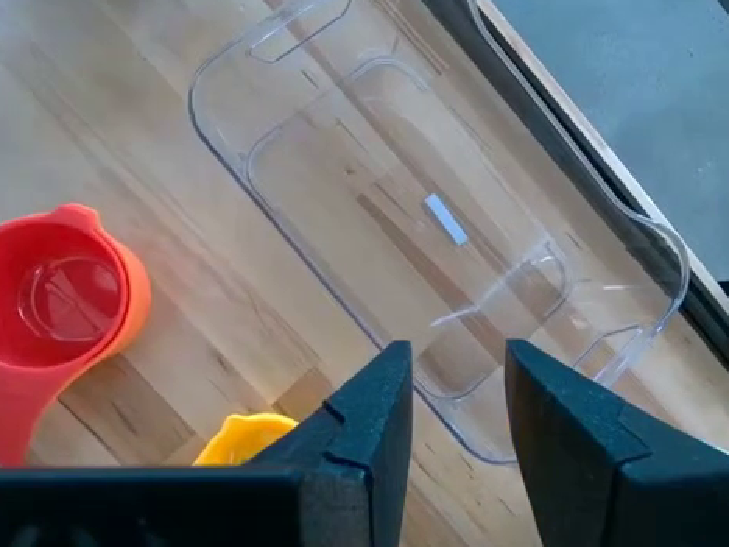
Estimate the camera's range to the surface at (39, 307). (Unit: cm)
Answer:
About 31.4 centimeters
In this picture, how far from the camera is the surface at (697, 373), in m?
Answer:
About 0.379 meters
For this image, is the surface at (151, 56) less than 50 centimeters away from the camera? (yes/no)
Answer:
Yes
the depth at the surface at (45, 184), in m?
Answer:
About 0.336 meters
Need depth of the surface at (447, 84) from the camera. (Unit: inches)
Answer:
About 14.7 inches
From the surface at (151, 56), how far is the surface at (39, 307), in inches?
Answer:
About 6.9 inches
